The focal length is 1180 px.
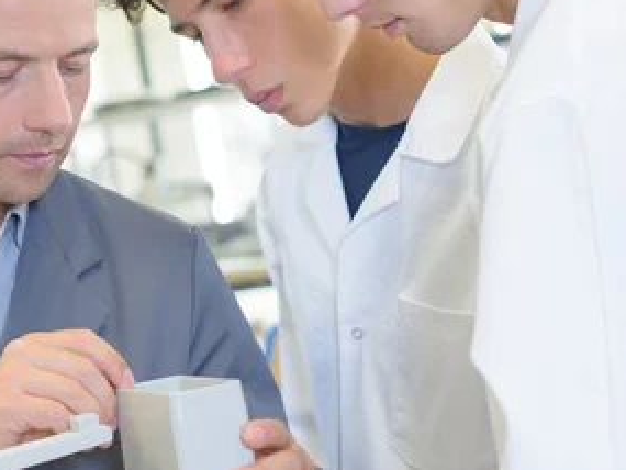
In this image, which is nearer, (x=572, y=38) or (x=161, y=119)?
(x=572, y=38)

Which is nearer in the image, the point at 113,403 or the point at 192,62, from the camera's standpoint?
the point at 113,403

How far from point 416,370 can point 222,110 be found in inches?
143

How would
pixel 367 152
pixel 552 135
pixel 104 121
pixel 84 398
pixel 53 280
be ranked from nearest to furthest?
1. pixel 552 135
2. pixel 84 398
3. pixel 53 280
4. pixel 367 152
5. pixel 104 121

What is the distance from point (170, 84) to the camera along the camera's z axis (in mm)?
5500

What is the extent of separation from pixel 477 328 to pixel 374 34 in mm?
834

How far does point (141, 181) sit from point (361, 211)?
356 cm

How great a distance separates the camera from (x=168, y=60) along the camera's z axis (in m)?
5.48

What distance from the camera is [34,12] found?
1.20 metres

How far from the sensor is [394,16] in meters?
1.02

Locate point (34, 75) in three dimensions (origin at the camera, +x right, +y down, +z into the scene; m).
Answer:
(-0.29, -0.17, 1.22)

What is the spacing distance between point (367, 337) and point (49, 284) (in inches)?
15.9

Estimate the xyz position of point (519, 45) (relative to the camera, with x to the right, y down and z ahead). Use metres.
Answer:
(0.16, -0.15, 0.94)

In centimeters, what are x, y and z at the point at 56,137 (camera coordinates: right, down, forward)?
(-27, -10, 121)

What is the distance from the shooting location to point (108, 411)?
981mm

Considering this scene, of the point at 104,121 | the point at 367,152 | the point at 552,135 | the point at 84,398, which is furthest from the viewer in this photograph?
the point at 104,121

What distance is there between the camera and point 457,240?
131 centimetres

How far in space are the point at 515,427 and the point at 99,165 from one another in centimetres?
419

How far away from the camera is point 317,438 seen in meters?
1.52

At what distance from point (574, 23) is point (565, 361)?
0.23 m

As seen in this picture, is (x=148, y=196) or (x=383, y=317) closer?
(x=383, y=317)

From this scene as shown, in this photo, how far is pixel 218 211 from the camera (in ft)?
15.5

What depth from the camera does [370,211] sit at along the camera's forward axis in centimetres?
142
